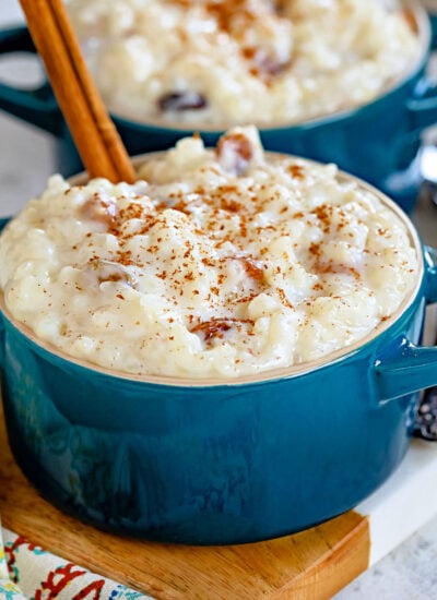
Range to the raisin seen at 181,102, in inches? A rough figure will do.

Approx. 20 inches.

